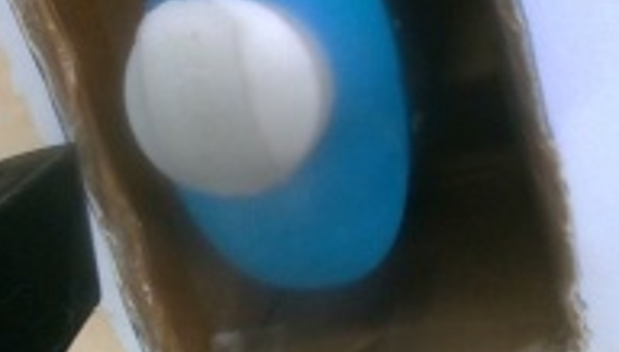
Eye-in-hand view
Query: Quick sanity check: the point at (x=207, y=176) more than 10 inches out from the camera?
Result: No
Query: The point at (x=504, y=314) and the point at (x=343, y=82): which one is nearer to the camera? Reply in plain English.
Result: The point at (x=343, y=82) is in front.
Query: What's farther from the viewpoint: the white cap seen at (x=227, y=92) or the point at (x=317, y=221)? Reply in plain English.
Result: The point at (x=317, y=221) sits farther back.
